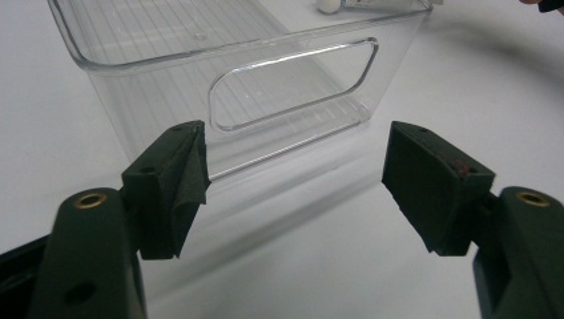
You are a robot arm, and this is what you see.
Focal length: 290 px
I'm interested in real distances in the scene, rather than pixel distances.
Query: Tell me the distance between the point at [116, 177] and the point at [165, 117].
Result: About 0.069 m
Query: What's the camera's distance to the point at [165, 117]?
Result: About 0.103 m
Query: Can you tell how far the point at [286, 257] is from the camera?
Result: About 0.139 m
